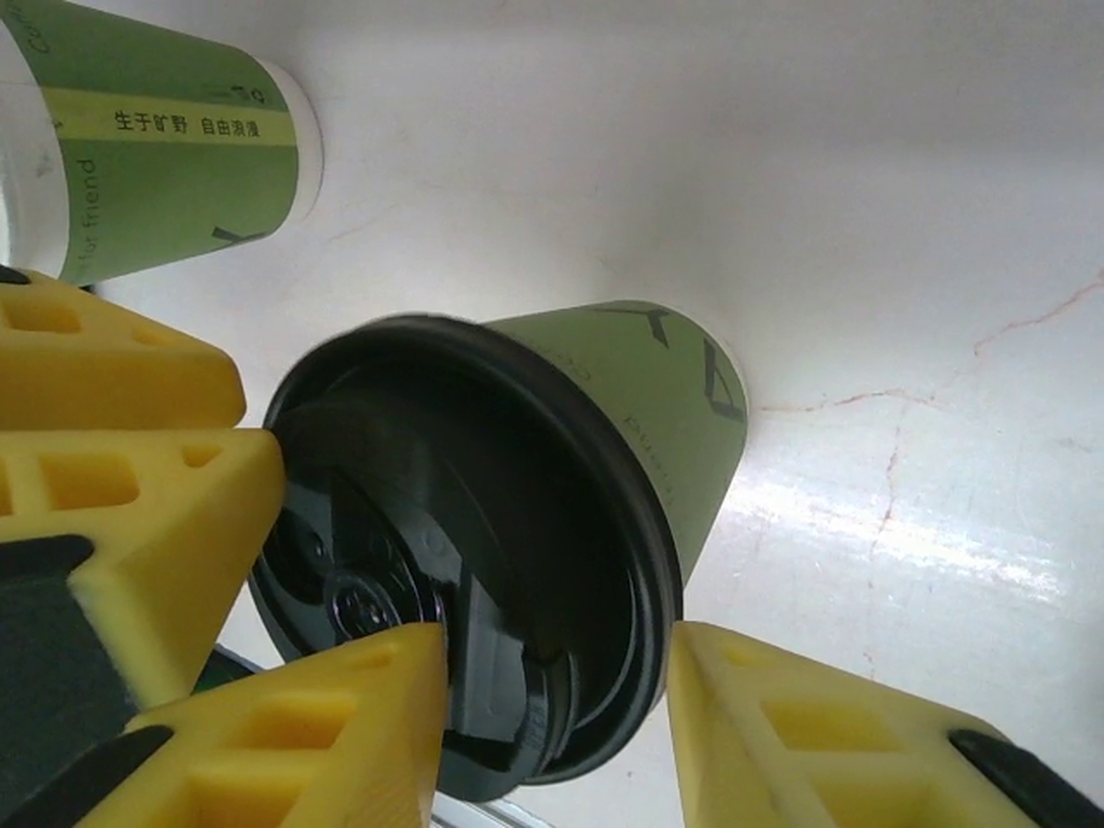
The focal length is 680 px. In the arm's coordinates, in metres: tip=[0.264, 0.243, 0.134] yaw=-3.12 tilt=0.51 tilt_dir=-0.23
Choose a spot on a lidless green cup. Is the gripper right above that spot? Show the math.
Lidless green cup: at (159, 145)
Where the gripper would land: (558, 656)
Error right in the picture ≈ -0.154 m
Error up in the picture ≈ 0.071 m
Picture right, in the arm's axes = (cos(yaw), sin(yaw)) = (cos(-3.12), sin(-3.12)) = (-1.000, -0.022)
Picture up, in the arm's axes = (-sin(yaw), cos(yaw)) = (0.022, -1.000)
Move = error right × picture right + error up × picture up = -0.154 × (-1.000, -0.022) + 0.071 × (0.022, -1.000) = (0.156, -0.068) m
New position = tip + move = (0.264, 0.243) + (0.156, -0.068) = (0.420, 0.175) m
Distance to move = √(0.156² + (-0.068)²) = 0.170 m
Lined up (within 0.02 m)? 0.170 ≥ 0.02, so no
